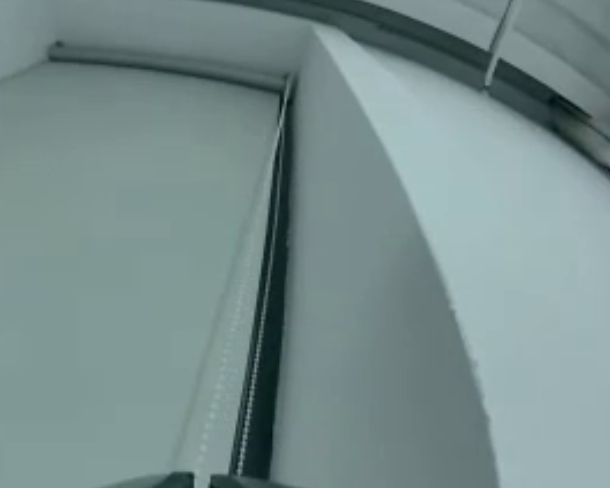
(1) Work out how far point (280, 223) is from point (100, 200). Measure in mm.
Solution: 265 mm.
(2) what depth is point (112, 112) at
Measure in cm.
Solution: 64.6 cm.
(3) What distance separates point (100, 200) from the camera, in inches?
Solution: 16.9 in.
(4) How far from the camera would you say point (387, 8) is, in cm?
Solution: 102.2 cm.
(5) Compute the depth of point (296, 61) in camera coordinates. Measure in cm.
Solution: 99.8 cm.
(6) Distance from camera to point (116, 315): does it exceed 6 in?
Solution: Yes.
